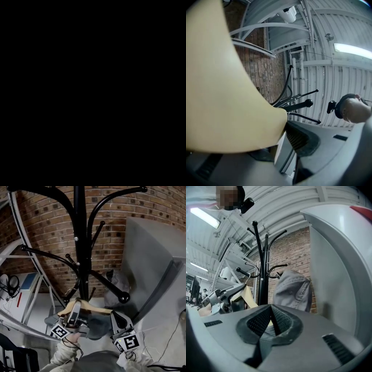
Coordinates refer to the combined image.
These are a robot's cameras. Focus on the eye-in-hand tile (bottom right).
Question: Can you tell me which is farther away, the surface at x=276, y=296 or the rack seen at x=262, y=277?
Answer: the rack seen at x=262, y=277

Question: Distance, the rack seen at x=262, y=277 to the surface at x=294, y=253?
Answer: 75.2 centimetres

Question: camera to the surface at x=316, y=304 distance pls
Answer: 50.2 centimetres

